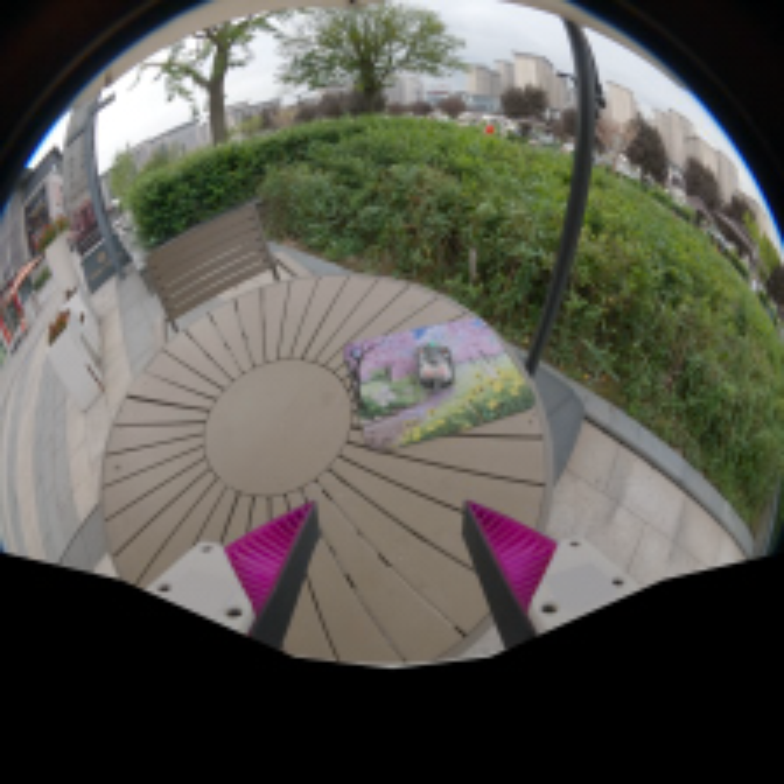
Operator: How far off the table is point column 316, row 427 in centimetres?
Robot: It's 0.0 cm up.
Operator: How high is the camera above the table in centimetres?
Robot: It's 37.7 cm up.
